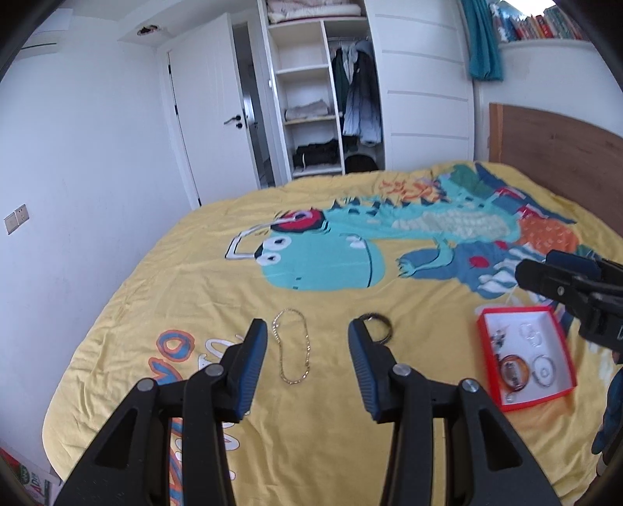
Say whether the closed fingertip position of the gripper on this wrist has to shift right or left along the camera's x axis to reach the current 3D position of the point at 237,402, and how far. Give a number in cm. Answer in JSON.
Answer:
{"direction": "left", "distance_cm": 2.4}

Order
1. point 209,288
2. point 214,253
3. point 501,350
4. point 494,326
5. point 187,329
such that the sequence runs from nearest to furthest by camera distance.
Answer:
point 501,350 → point 494,326 → point 187,329 → point 209,288 → point 214,253

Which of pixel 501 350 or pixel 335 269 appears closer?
pixel 501 350

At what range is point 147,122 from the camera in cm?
147.1

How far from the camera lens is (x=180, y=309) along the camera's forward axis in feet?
1.757

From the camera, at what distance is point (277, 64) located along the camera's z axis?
1.244 meters

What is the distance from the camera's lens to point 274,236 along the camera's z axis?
2.547 feet

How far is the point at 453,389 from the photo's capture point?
6.9 centimetres

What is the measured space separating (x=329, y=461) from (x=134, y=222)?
1897 millimetres

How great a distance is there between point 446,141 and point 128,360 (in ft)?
6.481

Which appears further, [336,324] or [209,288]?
[209,288]

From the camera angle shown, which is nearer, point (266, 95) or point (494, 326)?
point (494, 326)

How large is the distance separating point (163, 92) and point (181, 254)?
2.017 metres

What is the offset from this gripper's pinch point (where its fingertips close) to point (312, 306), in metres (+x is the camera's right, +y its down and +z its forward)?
(0.008, 0.059, 0.369)

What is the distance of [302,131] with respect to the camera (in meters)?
1.723

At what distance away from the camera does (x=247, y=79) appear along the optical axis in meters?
1.463

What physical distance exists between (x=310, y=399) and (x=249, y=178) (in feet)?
5.908

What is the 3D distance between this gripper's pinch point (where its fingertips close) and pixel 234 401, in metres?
0.068

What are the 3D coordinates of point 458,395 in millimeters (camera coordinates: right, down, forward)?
(53, 47, 63)

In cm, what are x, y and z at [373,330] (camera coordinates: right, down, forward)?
(12.4, 12.8, 42.8)

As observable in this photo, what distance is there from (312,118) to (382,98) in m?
0.484

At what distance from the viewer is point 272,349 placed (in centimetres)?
42.5

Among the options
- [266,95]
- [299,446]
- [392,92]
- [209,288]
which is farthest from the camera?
[266,95]

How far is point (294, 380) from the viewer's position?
367 mm

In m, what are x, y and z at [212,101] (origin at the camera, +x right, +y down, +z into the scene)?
(-0.784, -1.312, 1.507)

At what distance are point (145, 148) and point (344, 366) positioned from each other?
2151 mm

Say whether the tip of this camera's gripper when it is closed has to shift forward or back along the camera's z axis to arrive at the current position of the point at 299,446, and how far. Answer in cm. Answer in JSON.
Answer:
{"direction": "forward", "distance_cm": 13.6}
